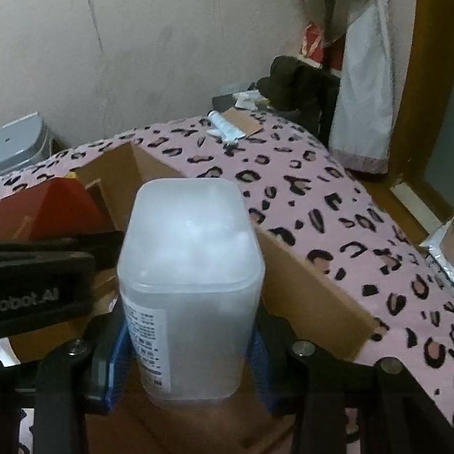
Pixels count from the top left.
To grasp the frosted plastic container seen at <190, 263>, the gripper must open about 0.038 metres.
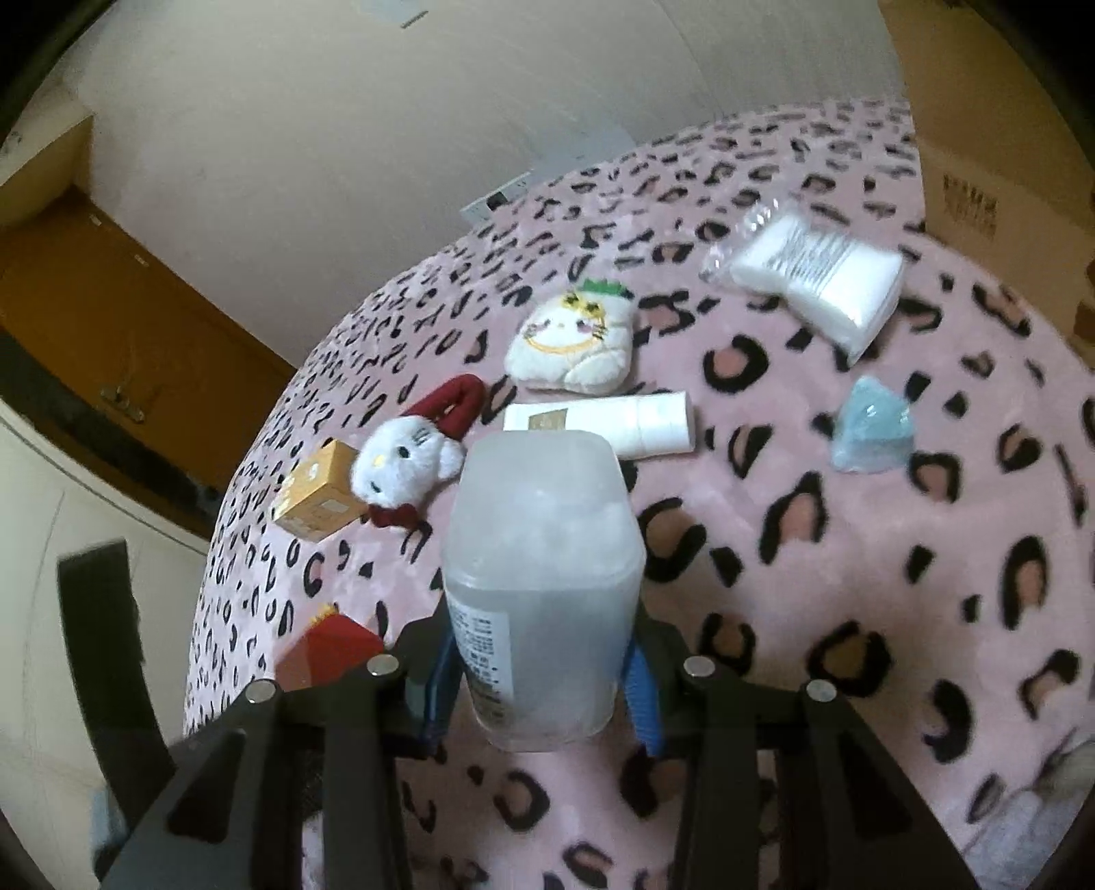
To grasp the frosted translucent plastic container seen at <545, 582>, the gripper must open about 0.039 metres.
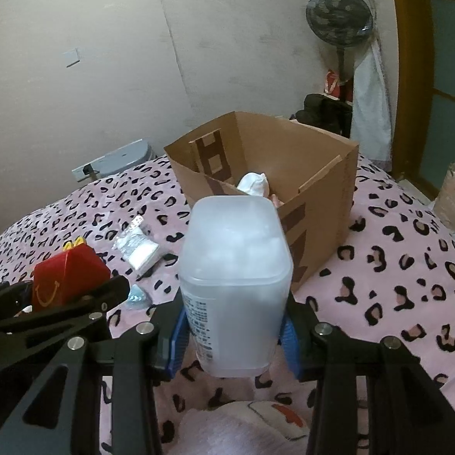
To grasp the translucent plastic container seen at <235, 281>, the gripper must open about 0.038 metres.
